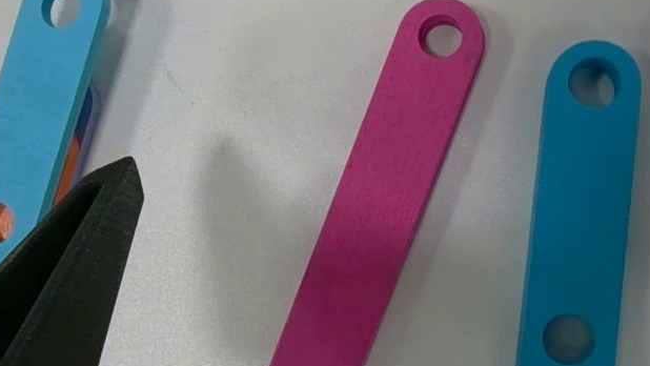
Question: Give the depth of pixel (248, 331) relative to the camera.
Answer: 5.9 inches.

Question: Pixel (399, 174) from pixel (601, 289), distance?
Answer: 1.8 inches.

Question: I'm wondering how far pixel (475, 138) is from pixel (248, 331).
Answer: 2.5 inches.

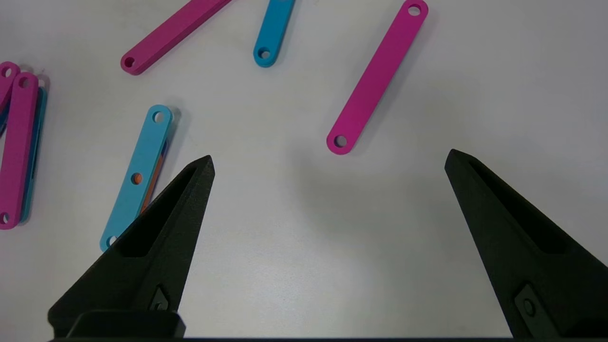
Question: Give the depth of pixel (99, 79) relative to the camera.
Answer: 10.3 inches.

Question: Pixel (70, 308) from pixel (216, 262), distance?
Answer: 6.7 inches.

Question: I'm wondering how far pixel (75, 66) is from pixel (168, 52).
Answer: 3.4 inches.

